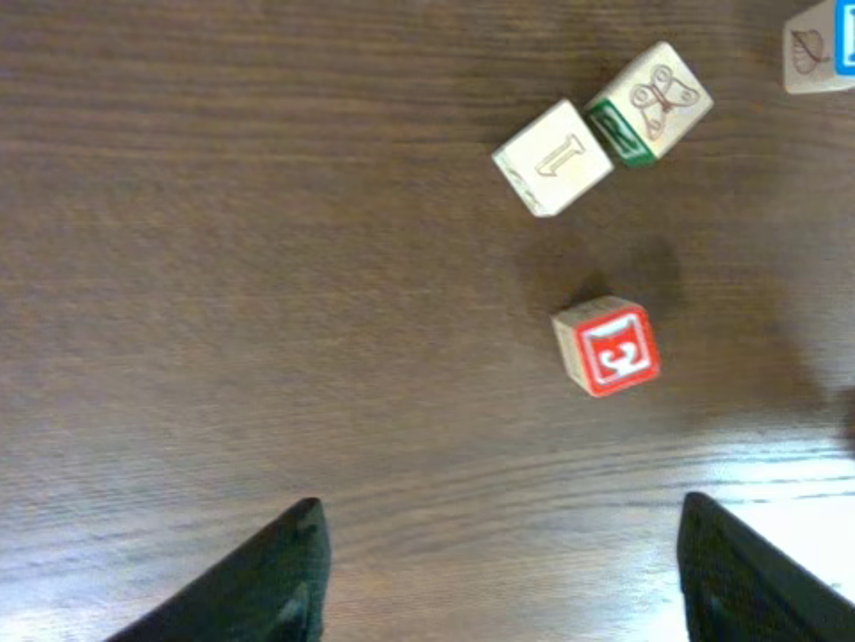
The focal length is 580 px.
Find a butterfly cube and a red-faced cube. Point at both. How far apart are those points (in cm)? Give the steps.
Butterfly cube: at (651, 106), depth ≈ 21.3 cm
Red-faced cube: at (602, 329), depth ≈ 22.4 cm
Offset across the image ≈ 8.4 cm
Depth offset = 22.4 − 21.3 = 1.1 cm
Straight-line distance = √(offset across the image² + depth offset²) = √(8.4² + 1.1²) = 8.5 cm
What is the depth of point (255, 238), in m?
0.225
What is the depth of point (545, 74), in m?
0.235
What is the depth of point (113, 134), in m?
0.211
